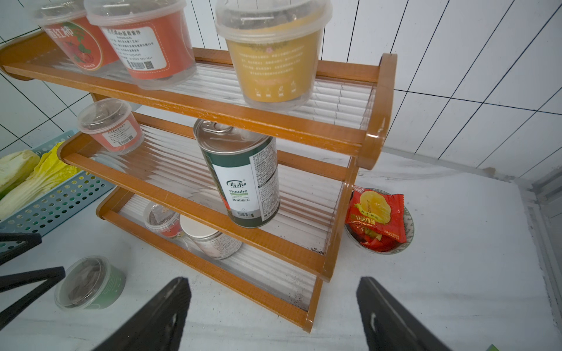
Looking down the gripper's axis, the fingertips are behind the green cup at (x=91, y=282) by 151 mm.
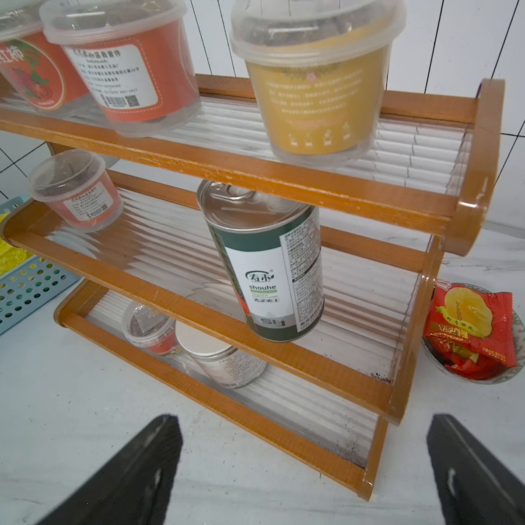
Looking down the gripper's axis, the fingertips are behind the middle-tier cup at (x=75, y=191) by 261 mm.
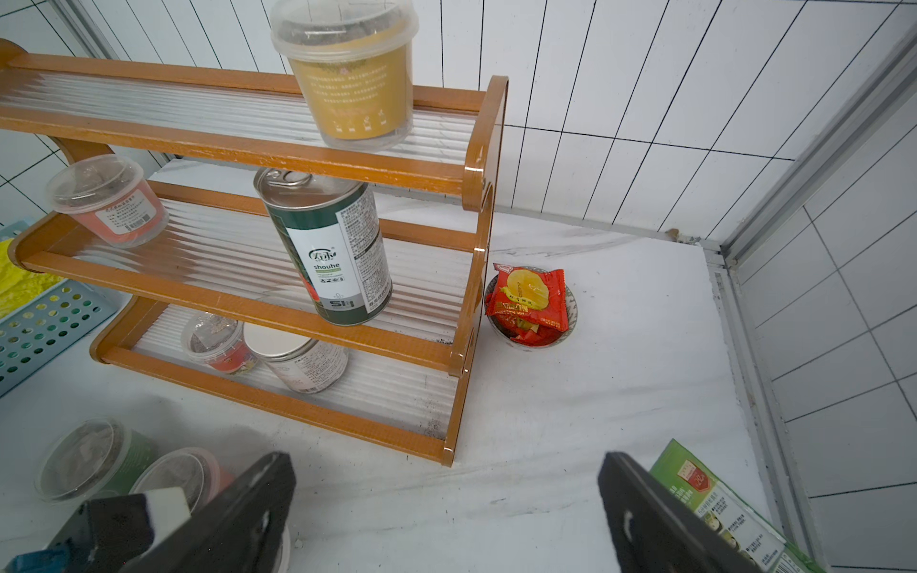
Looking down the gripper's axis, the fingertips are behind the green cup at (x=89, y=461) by 149 mm.
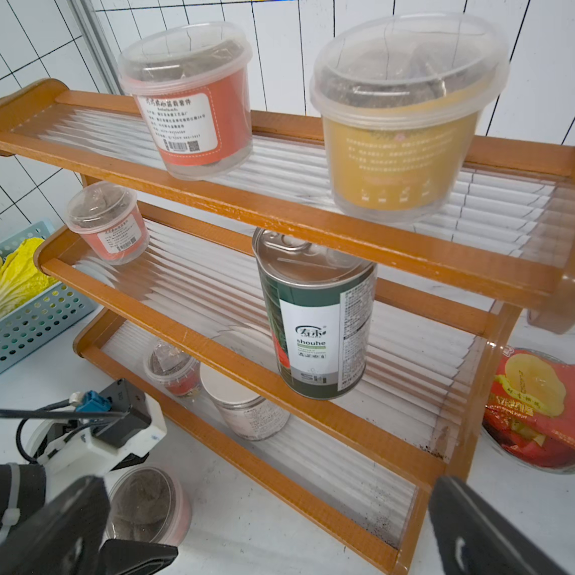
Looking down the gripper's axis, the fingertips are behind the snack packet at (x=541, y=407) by 188 mm.
